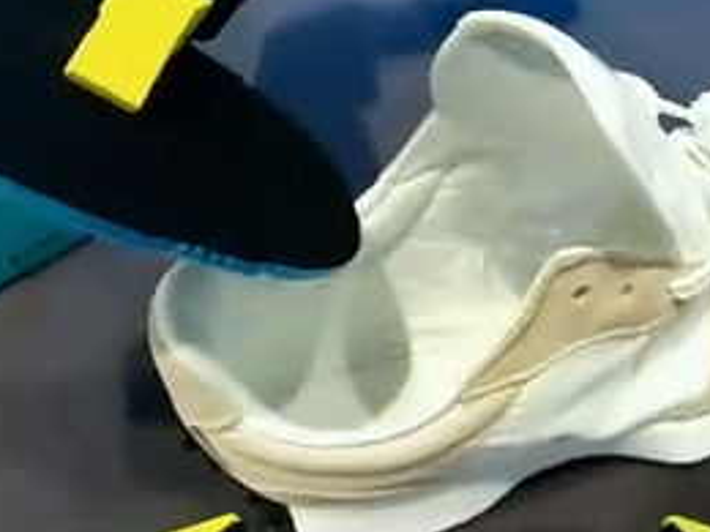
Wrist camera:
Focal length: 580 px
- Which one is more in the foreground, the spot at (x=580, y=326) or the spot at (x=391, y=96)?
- the spot at (x=580, y=326)
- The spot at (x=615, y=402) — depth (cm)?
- 15.9 cm
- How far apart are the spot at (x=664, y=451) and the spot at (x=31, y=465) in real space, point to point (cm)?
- 32.5 cm
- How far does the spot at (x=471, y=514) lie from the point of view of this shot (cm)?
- 19.4 cm
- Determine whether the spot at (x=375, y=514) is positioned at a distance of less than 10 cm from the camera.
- nope
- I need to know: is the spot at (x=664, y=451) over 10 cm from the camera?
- yep
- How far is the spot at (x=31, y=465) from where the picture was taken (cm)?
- 28.5 cm
